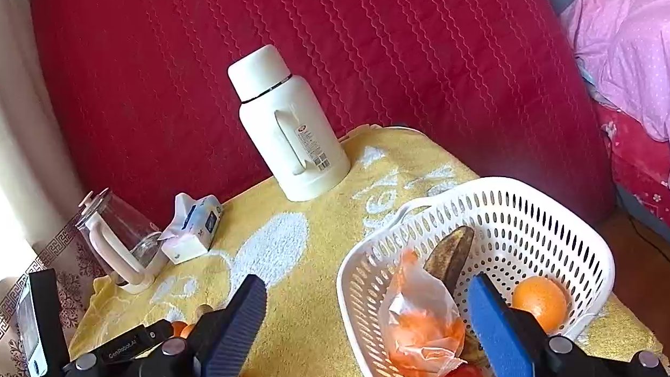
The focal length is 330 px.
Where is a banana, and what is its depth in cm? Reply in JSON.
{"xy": [451, 253], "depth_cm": 25.4}
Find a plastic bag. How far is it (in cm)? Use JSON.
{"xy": [422, 326], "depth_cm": 17.4}
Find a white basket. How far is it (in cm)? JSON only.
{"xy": [572, 229], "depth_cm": 19.0}
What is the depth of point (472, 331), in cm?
23.2
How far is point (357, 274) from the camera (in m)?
0.25
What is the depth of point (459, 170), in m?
0.43
